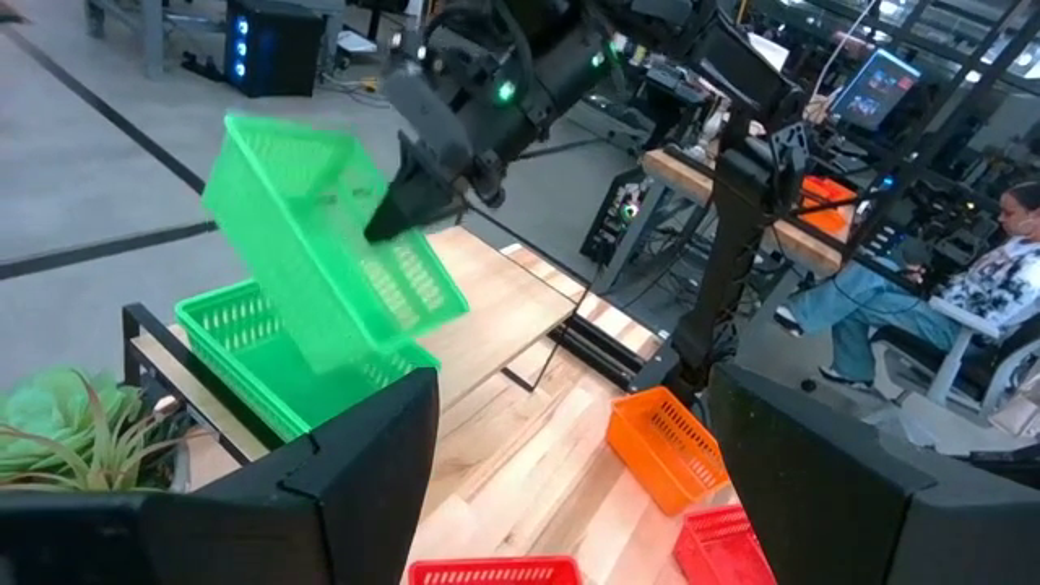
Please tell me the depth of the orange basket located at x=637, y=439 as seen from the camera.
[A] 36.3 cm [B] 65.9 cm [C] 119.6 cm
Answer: [B] 65.9 cm
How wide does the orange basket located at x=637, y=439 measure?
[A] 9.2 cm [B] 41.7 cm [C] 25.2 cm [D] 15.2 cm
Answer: [D] 15.2 cm
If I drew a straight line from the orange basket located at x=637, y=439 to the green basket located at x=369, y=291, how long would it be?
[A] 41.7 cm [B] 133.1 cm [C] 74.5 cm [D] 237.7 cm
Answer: [A] 41.7 cm
